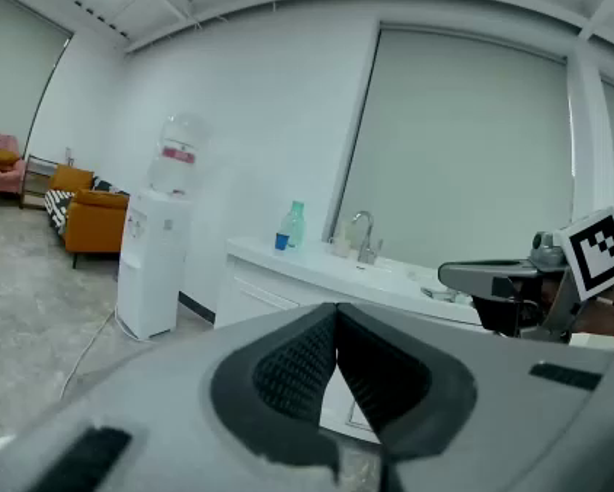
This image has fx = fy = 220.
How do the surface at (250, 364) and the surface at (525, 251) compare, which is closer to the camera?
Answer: The surface at (250, 364)
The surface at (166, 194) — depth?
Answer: 114.0 centimeters
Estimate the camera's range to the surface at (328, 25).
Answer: 115.5 centimeters
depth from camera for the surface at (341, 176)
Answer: 127.2 centimeters
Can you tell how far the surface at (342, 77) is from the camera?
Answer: 114.9 centimeters
